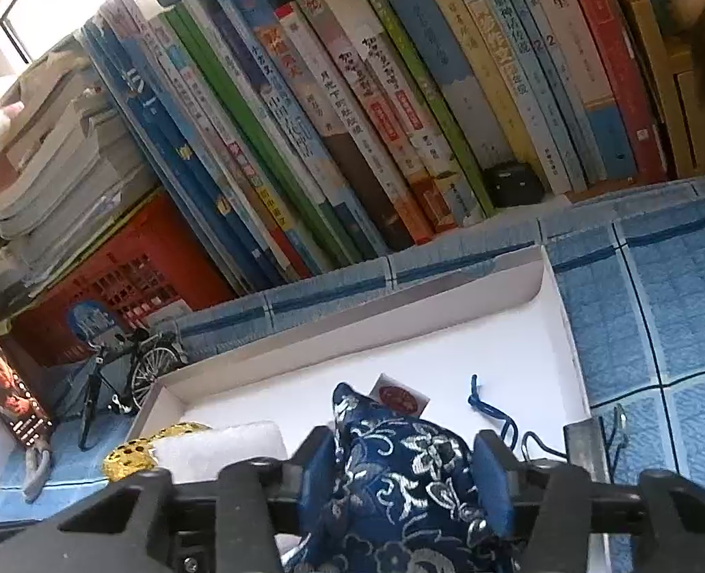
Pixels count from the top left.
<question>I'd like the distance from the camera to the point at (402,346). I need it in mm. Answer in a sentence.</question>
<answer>From where the picture was taken, the point at (402,346) is about 303 millimetres away.</answer>
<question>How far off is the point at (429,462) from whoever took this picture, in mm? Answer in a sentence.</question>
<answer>The camera sees the point at (429,462) at a depth of 120 millimetres.</answer>
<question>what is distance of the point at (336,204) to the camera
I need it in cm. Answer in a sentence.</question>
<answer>In this image, the depth of the point at (336,204) is roughly 40.4 centimetres.</answer>
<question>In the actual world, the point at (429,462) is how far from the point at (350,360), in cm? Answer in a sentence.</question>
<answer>The distance from the point at (429,462) to the point at (350,360) is 19.9 centimetres.</answer>
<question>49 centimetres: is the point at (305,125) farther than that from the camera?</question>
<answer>no</answer>
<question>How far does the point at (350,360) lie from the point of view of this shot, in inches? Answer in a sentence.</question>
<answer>The range from the camera to the point at (350,360) is 12.5 inches.</answer>
